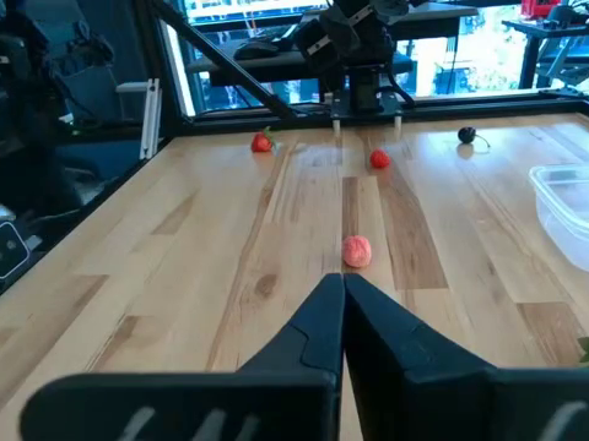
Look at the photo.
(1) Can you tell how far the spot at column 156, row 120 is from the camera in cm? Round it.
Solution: 69
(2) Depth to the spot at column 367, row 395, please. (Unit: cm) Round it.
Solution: 8
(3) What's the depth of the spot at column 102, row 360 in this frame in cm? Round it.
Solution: 29
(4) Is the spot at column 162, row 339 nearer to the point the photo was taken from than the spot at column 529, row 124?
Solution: Yes
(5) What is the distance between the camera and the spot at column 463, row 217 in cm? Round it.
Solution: 41
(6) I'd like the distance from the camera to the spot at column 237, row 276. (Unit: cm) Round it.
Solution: 36
